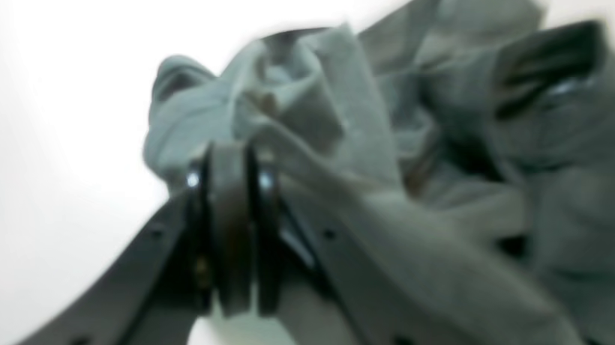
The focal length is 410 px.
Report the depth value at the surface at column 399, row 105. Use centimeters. About 27.9 cm
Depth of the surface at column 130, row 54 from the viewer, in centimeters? About 26.2 cm
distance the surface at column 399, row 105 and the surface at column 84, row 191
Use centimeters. About 20.4 cm
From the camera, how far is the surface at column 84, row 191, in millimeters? About 230 mm
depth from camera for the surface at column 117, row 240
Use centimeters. About 22.6 cm
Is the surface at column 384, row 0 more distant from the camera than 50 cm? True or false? False
